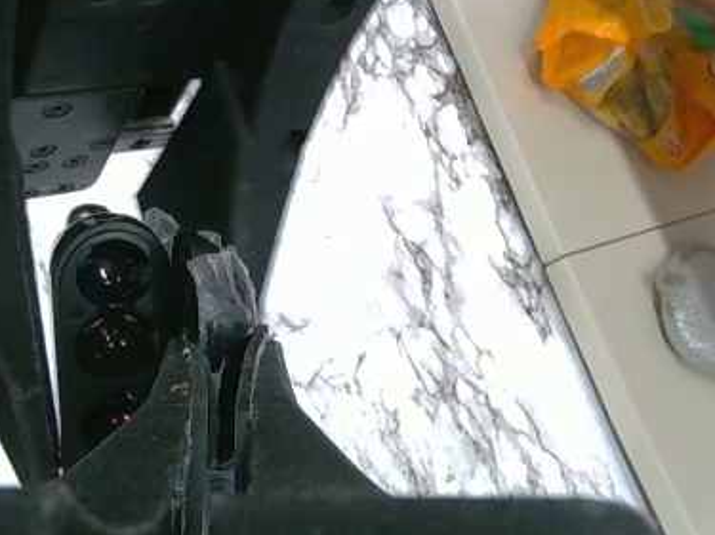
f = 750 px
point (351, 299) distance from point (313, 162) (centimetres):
9.7
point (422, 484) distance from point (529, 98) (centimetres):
28.2
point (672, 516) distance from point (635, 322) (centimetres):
12.5
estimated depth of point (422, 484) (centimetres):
47.0
